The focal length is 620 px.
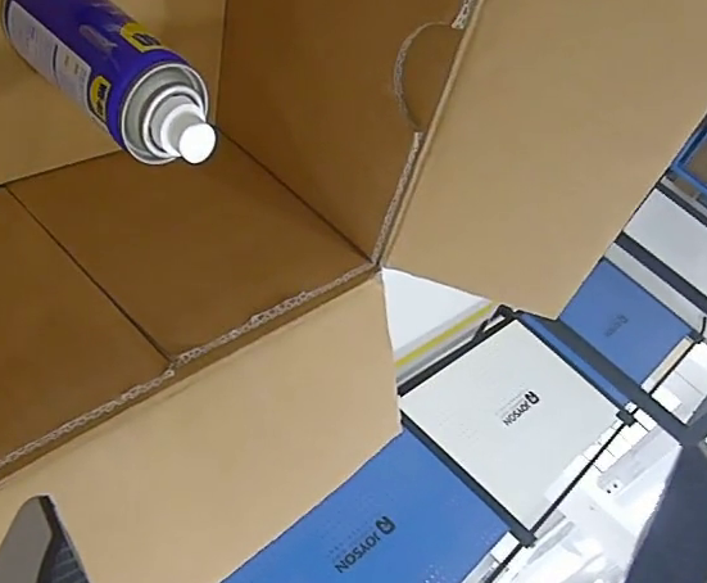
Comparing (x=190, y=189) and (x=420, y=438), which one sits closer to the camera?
(x=190, y=189)

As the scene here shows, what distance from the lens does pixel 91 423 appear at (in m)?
0.274

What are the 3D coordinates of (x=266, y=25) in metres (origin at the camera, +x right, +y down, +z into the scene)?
(-0.053, -0.148, 0.389)

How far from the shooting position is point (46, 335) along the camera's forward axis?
0.295 metres

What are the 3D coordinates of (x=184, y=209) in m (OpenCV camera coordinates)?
(-0.102, -0.043, 0.379)

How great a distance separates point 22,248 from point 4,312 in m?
0.043

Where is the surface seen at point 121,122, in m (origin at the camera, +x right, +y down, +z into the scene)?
(-0.099, -0.067, 0.277)

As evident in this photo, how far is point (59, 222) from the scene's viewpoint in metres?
0.344

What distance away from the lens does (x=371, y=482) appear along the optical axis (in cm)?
272.8

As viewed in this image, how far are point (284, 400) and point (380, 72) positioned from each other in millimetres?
186

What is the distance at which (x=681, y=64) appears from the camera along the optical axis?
30.6cm

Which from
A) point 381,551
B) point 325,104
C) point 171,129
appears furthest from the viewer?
point 381,551

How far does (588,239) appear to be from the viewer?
14.97 inches

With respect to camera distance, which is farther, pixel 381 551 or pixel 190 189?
pixel 381 551

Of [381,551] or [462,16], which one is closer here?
[462,16]

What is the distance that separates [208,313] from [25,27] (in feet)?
0.495

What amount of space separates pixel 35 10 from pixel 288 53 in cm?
13.6

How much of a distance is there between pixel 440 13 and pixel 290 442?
0.797 feet

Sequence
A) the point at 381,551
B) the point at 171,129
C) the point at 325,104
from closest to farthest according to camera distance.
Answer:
the point at 171,129
the point at 325,104
the point at 381,551

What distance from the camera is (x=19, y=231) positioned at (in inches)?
13.12

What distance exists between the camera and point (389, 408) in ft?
1.457

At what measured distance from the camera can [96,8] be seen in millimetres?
290

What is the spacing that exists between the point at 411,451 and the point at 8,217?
9.050 ft
